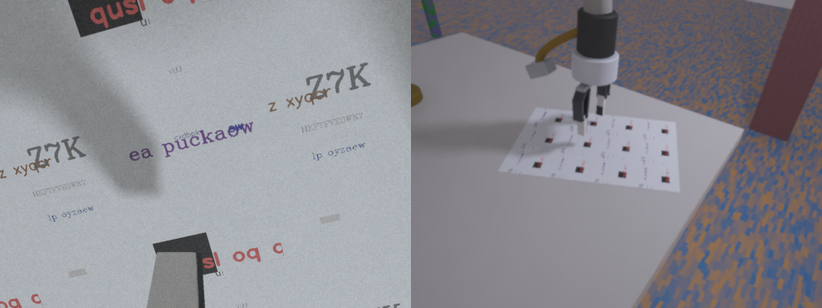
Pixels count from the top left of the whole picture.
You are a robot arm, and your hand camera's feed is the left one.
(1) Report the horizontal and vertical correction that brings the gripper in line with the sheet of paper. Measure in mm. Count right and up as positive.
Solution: [-41, +22]
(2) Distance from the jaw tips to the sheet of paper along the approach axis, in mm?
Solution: 23
